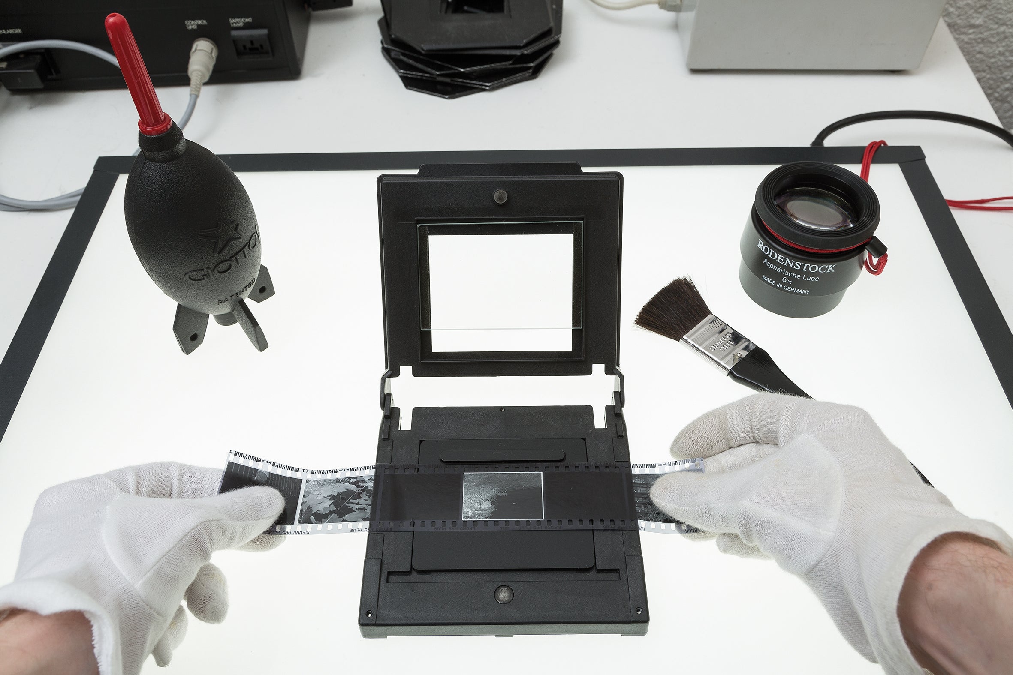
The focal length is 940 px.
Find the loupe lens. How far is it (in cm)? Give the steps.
Location: (807, 237)
Opposite edges: (771, 310), (840, 168)
Size in the image = sqrt((840 - 771)^2 + (310 - 168)^2) = 158 px
Actual size: about 8.0 cm
Depth = focal length * actual size / size in the image = 940 * 8.0 / 158 = 47.6 cm
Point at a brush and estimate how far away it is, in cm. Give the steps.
Location: (716, 339)
Opposite edges: (653, 297), (931, 485)
Size in the image = sqrt((931 - 653)^2 + (485 - 297)^2) = 336 px
Actual size: about 17.3 cm
Depth = focal length * actual size / size in the image = 940 * 17.3 / 336 = 48.4 cm
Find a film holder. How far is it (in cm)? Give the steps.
Location: (501, 451)
Opposite edges: (501, 164), (504, 634)
Size in the image = sqrt((504 - 501)^2 + (634 - 164)^2) = 470 px
Actual size: about 21.4 cm
Depth = focal length * actual size / size in the image = 940 * 21.4 / 470 = 42.8 cm
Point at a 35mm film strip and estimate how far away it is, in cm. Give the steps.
Location: (460, 495)
Opposite edges: (221, 491), (699, 471)
Size in the image = sqrt((699 - 221)^2 + (491 - 471)^2) = 478 px
Actual size: about 21.3 cm
Depth = focal length * actual size / size in the image = 940 * 21.3 / 478 = 41.9 cm
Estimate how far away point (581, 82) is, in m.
0.62
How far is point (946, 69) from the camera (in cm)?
62.3
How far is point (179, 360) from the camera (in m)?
0.48
